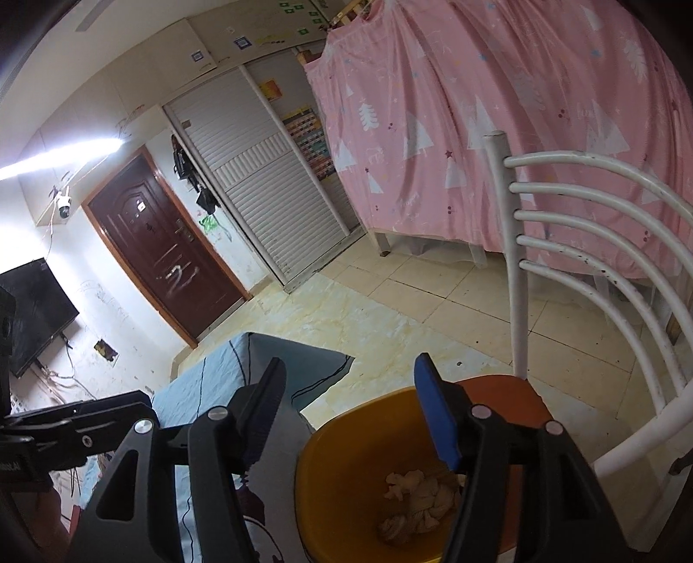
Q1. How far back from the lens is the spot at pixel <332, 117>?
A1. 141.3 cm.

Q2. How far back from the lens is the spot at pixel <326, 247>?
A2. 239.5 cm.

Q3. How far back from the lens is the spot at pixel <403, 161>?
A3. 123.3 cm.

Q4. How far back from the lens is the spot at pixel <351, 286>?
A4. 189.4 cm.

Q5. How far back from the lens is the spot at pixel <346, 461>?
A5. 33.0 cm.

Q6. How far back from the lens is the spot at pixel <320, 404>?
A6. 121.5 cm.

